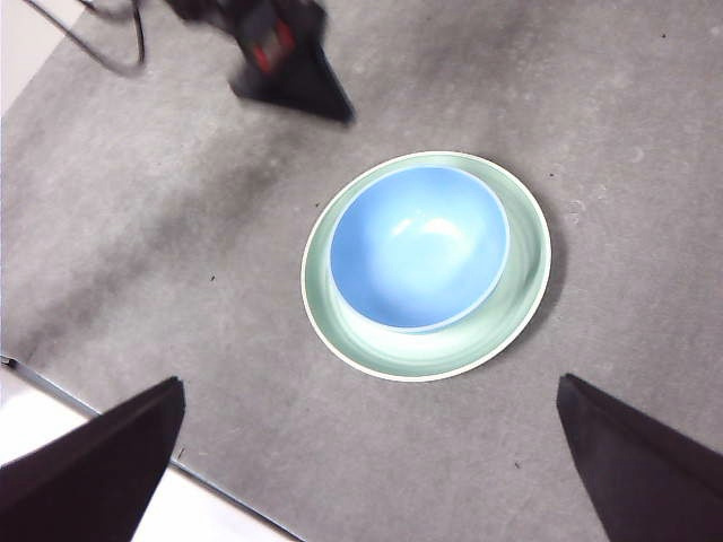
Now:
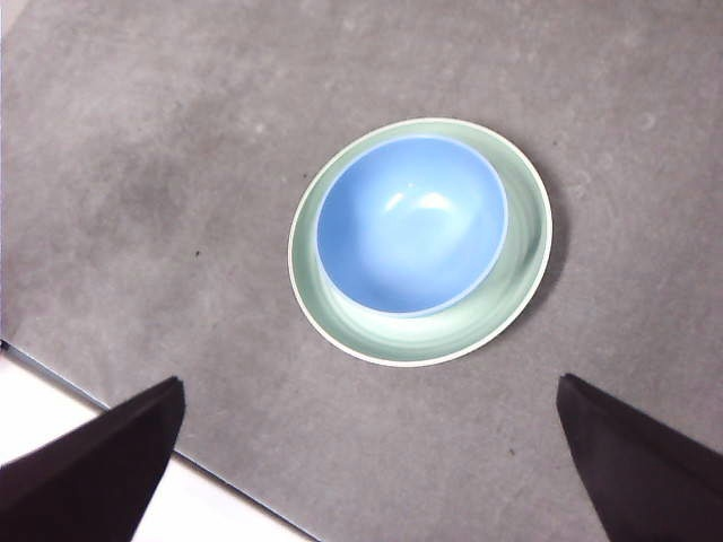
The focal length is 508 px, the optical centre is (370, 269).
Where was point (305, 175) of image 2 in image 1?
[317, 205]
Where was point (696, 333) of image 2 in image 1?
[690, 349]
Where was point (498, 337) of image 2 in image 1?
[501, 353]
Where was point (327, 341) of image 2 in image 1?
[337, 358]
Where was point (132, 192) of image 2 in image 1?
[151, 221]
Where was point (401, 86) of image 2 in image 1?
[407, 123]
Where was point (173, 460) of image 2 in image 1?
[184, 477]
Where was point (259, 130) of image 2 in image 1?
[273, 163]
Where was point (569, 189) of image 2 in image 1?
[566, 216]
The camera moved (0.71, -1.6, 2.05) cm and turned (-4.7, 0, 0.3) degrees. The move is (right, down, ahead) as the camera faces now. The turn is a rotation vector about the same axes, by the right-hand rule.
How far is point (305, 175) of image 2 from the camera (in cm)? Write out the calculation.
In image 1: (317, 205)
Lens distortion: small
Corrected for the turn = (317, 205) rotated by (4.7, 0, -0.3) degrees = (316, 162)
Parallax in y = 162 − 175 = -13 px
Pixels from centre = 162 − 269 = -107 px
Depth = (focal length × move down − pixels from centre × move ahead) / parallax = (508 × (-1.6) − (-107) × 2.05) / (-13) = (-812.8 − (-219.35)) / (-13) = -593.45 / (-13) = 45.7 cm
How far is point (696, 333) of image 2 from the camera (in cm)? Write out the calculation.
In image 1: (690, 349)
Lens distortion: small
Corrected for the turn = (690, 349) rotated by (4.7, 0, -0.3) degrees = (687, 305)
Parallax in y = 305 − 333 = -28 px
Pixels from centre = 305 − 269 = 36 px
Depth = (focal length × move down − pixels from centre × move ahead) / parallax = (508 × (-1.6) − 36 × 2.05) / (-28) = (-812.8 − 73.8) / (-28) = -886.6 / (-28) = 31.7 cm
